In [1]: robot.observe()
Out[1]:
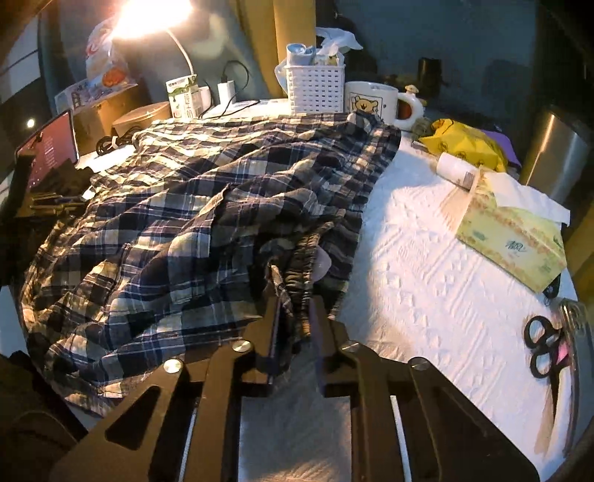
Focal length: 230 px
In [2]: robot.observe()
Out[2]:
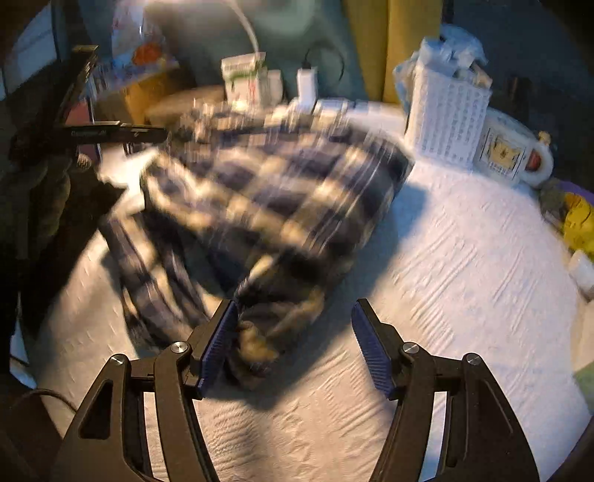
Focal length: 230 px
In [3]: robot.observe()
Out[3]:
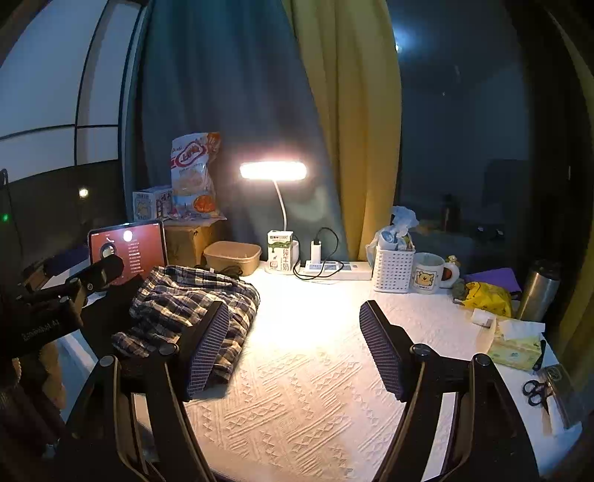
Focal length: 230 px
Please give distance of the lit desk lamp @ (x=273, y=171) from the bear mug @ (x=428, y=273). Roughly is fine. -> Approximately 45 cm.
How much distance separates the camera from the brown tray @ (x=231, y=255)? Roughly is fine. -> The camera is 64 cm from the brown tray @ (x=231, y=255).
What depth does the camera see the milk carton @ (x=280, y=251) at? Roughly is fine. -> Somewhere near 64 cm.
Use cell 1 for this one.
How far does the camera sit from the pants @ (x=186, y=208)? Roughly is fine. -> It's about 19 cm away.
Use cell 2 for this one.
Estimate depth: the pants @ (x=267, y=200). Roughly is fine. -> Roughly 15 cm from the viewpoint.
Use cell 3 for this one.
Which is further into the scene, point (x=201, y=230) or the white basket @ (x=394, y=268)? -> Point (x=201, y=230) is further.
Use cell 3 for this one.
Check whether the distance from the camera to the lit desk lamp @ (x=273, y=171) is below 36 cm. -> No.
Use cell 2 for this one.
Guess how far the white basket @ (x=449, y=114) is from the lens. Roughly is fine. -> Maybe 19 cm.
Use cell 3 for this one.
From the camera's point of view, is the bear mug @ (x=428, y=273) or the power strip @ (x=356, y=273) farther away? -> The power strip, it's more distant.
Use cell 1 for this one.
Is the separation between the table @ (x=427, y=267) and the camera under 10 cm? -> No.
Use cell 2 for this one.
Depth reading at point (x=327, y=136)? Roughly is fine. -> Approximately 18 cm.
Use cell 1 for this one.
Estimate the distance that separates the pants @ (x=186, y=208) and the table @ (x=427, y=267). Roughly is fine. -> The distance is about 22 cm.
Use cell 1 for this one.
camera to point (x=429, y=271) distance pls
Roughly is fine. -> Maybe 16 cm.
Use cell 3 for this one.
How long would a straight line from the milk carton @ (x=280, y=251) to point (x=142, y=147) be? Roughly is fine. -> That's roughly 65 cm.
